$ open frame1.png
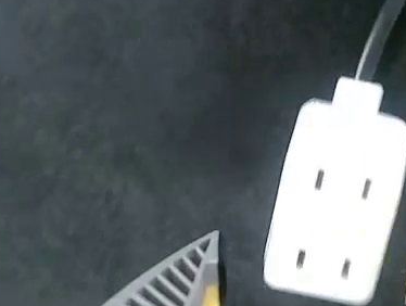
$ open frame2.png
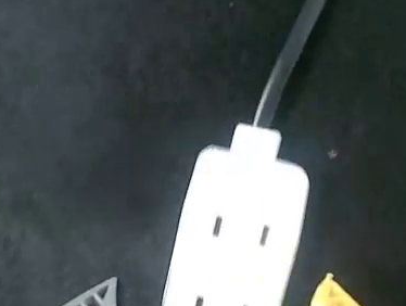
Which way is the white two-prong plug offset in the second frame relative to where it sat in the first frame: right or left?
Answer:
left
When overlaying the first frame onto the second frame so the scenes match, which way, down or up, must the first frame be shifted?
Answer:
down
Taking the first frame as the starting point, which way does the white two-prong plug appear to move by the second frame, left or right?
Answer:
left
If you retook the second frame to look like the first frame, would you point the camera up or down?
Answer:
down
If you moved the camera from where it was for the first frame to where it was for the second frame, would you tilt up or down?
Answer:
up
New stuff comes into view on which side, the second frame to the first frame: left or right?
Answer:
left
